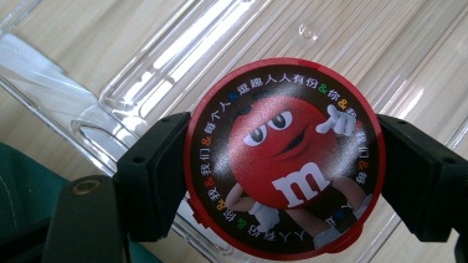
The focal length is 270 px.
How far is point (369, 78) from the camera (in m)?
0.189
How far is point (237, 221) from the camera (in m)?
0.079
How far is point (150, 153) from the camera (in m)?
0.072
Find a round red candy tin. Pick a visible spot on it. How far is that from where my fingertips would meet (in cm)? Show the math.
Where the fingertips would meet: at (287, 136), depth ≈ 11.2 cm
Round red candy tin: at (286, 150), depth ≈ 8.0 cm
Forward = object depth - fingertip depth = 8.0 - 11.2 = -3.2 cm
Right of the fingertips ≈ -0.3 cm
Down from the fingertips ≈ 0.4 cm
Distance = √(forward² + right² + down²) = √((-3.2)² + (-0.3)² + 0.4²) = 3.2 cm
